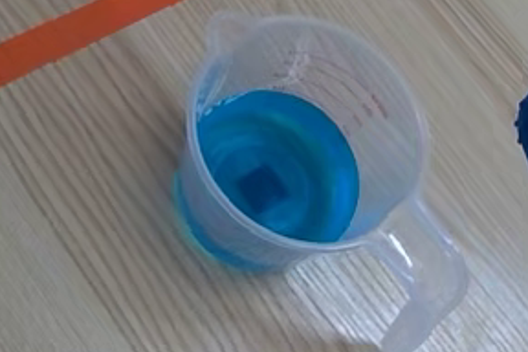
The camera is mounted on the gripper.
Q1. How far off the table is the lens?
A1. 13 inches.

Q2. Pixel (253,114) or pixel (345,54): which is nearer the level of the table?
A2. Pixel (253,114).

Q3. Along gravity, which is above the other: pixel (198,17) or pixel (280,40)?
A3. Pixel (280,40).

